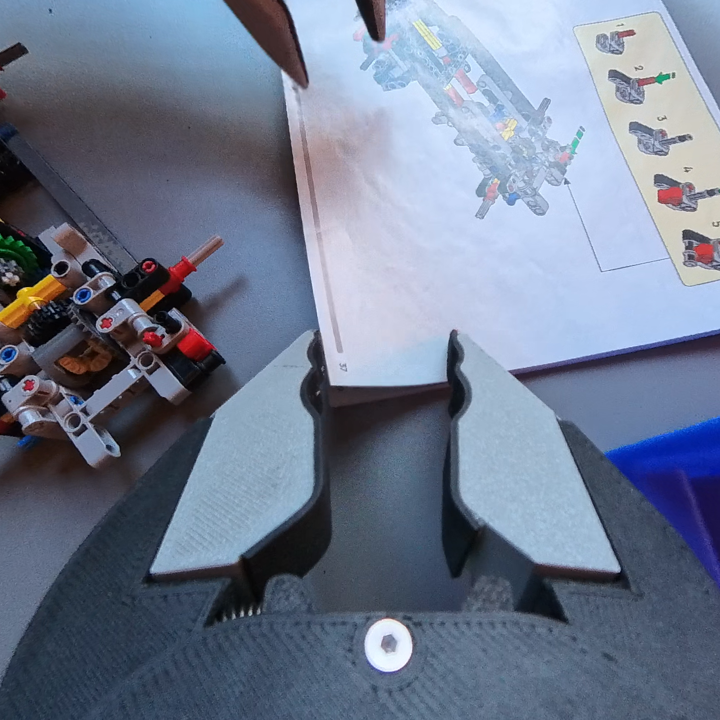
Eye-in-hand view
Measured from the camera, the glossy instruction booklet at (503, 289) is 16.1cm away.
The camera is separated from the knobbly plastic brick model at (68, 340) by 15.2cm.
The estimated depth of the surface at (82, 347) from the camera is 15.7cm.
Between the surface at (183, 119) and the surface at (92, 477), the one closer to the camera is the surface at (92, 477).
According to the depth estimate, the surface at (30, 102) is 23.1cm from the camera.
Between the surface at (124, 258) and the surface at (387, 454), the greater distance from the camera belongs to the surface at (124, 258).
